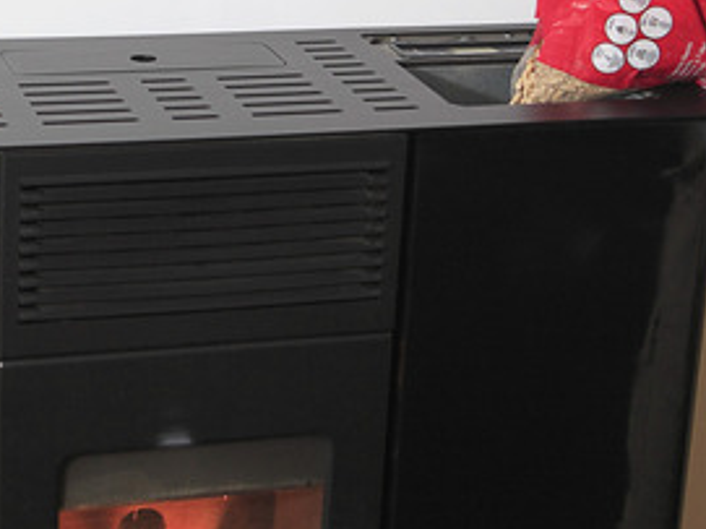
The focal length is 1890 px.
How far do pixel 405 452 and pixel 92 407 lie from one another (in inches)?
10.0

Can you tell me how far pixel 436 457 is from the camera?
148cm

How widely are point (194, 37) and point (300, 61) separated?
0.12m

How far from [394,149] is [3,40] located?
397mm

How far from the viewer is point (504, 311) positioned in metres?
1.46

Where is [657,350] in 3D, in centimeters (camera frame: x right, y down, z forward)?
(24, 7, 152)

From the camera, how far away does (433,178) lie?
4.59 feet

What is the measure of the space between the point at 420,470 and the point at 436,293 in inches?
5.8

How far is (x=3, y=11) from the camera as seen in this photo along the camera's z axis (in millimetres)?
1631

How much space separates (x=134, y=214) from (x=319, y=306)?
162 mm

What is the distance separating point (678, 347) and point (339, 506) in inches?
11.9

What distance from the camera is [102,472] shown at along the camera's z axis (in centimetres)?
140

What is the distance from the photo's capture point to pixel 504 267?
4.74 feet

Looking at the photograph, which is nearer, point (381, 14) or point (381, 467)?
point (381, 467)

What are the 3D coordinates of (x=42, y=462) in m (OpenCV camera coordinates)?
(-0.22, 0.14, 1.37)

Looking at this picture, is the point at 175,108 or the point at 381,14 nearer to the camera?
the point at 175,108

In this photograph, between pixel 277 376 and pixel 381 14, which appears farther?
pixel 381 14

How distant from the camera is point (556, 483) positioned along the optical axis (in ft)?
5.02

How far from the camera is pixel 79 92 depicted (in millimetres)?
1433

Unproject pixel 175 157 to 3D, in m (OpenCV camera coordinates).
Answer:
(-0.12, -0.07, 1.33)

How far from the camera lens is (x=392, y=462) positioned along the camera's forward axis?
4.84 ft
